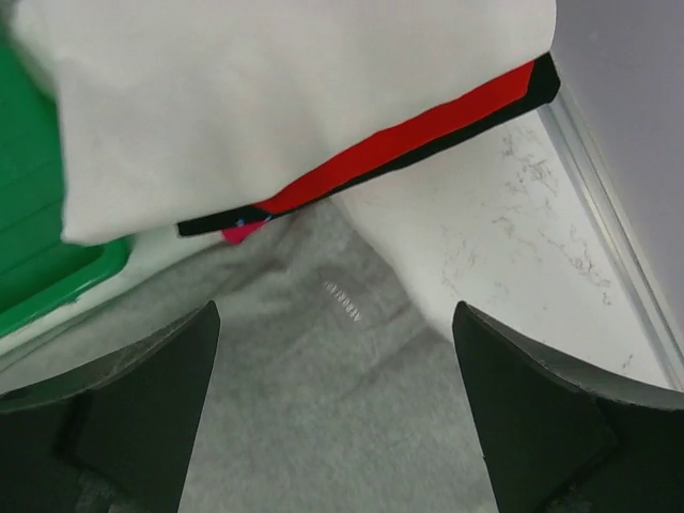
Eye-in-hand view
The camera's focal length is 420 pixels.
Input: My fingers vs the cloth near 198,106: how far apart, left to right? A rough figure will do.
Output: left by 6 centimetres
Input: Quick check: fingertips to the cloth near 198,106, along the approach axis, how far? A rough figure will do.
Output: around 9 centimetres
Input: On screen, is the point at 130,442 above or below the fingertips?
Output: below
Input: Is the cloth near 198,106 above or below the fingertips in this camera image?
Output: above
